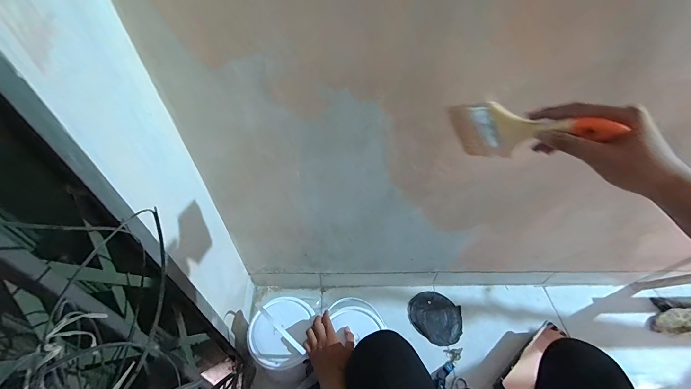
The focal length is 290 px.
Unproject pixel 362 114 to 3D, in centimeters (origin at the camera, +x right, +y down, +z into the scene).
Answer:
(3.2, -15.1, 55.4)

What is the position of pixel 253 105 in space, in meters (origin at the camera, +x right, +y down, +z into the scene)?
(-0.170, -0.166, 0.542)

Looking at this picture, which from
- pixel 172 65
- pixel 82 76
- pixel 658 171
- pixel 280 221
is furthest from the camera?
pixel 280 221

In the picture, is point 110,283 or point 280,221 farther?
point 280,221

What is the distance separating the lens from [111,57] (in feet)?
1.328

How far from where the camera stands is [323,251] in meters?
0.881

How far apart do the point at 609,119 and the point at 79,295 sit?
0.624 metres

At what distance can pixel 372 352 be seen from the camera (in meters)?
0.602

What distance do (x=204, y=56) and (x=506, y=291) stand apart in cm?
112.2

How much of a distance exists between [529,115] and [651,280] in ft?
3.434

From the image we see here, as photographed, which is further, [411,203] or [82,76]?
[411,203]

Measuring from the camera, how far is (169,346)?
52.7 centimetres

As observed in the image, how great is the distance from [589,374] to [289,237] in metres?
0.723

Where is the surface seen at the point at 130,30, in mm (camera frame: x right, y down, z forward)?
(-322, -246, 437)

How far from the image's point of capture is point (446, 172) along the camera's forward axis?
64.4 cm

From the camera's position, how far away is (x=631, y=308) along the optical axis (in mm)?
965

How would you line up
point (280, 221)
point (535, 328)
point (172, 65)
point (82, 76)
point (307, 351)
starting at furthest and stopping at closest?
point (535, 328) → point (280, 221) → point (307, 351) → point (172, 65) → point (82, 76)

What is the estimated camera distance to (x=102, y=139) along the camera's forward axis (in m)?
0.364

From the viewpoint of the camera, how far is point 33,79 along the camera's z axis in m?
0.282

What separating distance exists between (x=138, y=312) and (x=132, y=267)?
0.067 metres

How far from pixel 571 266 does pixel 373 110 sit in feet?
2.860

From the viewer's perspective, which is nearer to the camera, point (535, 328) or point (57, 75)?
point (57, 75)

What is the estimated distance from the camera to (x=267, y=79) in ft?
1.666
